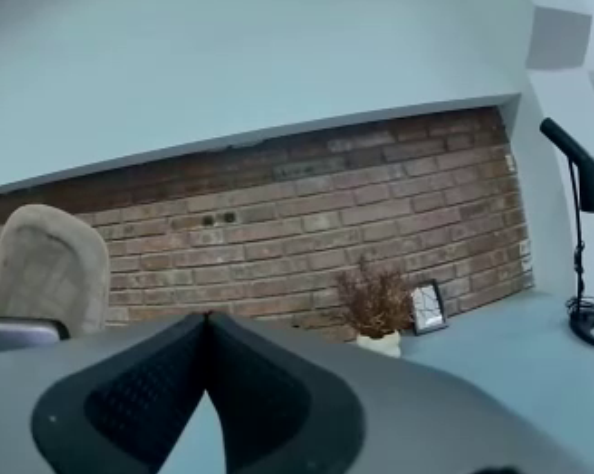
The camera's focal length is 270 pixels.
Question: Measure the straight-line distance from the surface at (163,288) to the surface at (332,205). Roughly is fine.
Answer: Around 62 cm

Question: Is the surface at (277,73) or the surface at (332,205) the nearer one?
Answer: The surface at (277,73)

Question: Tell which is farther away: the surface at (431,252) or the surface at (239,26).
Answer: The surface at (431,252)

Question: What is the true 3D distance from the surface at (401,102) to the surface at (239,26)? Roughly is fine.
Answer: Around 57 cm

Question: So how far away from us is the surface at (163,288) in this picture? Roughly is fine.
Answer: Around 85 cm

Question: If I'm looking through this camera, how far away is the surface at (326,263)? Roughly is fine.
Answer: Around 89 cm

